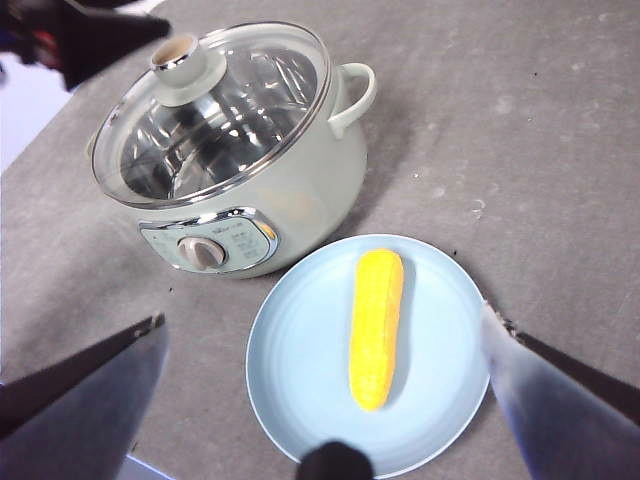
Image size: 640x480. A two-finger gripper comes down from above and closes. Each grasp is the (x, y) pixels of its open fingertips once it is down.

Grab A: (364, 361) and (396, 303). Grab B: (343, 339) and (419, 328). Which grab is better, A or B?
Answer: B

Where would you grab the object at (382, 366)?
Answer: [[348, 332], [414, 330]]

